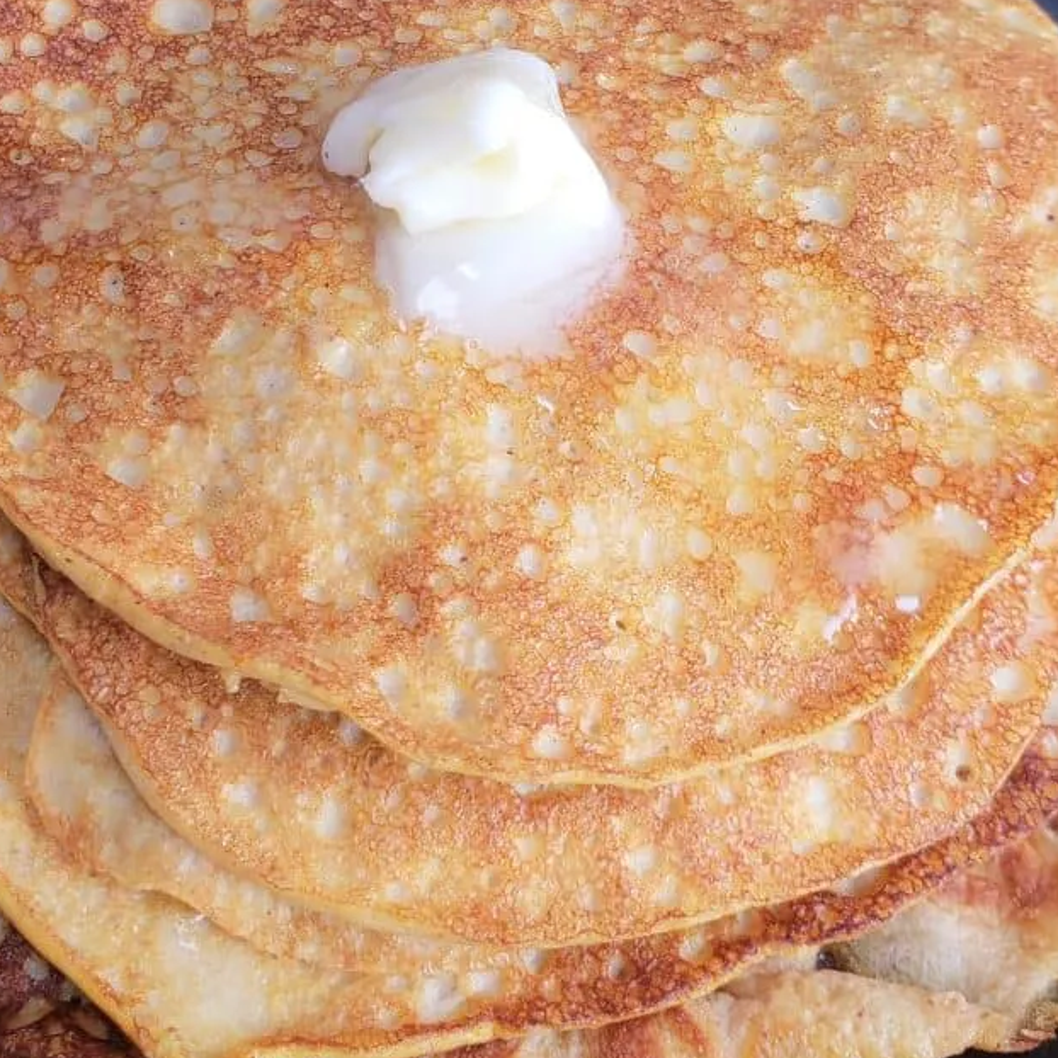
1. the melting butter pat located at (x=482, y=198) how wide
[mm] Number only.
30
